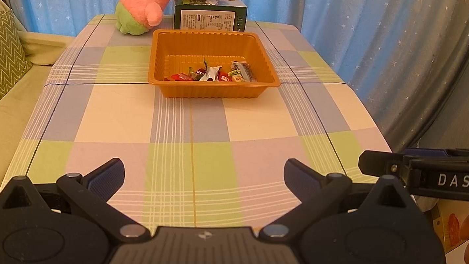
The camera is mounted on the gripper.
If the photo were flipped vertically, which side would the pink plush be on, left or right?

left

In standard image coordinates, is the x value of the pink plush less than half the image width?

yes

